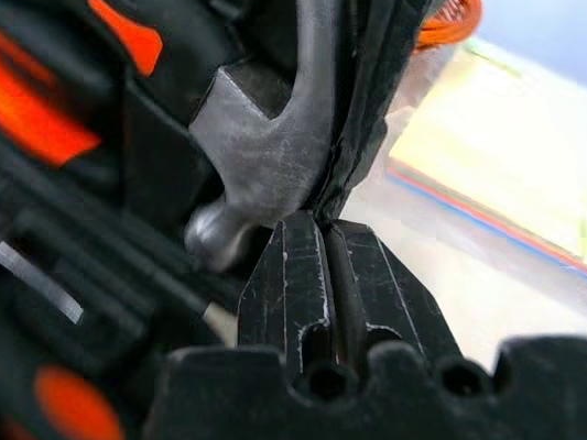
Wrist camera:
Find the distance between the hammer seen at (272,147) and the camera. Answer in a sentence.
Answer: Measured from the camera, the hammer seen at (272,147) is 105 millimetres away.
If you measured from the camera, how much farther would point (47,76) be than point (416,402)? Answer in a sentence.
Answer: Taking point (416,402) as the reference, point (47,76) is farther away by 84 millimetres.
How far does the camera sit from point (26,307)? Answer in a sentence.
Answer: The depth of point (26,307) is 147 millimetres.
